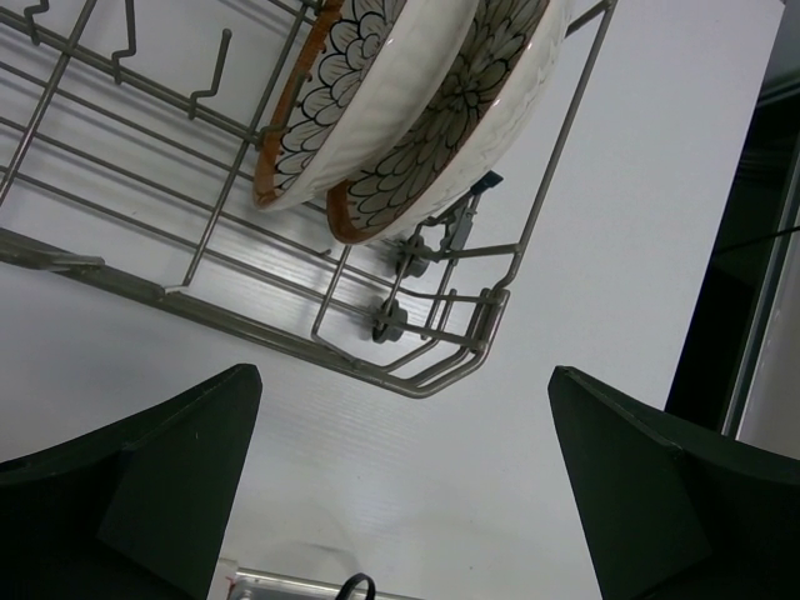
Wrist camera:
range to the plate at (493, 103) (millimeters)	174
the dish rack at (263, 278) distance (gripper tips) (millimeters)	234
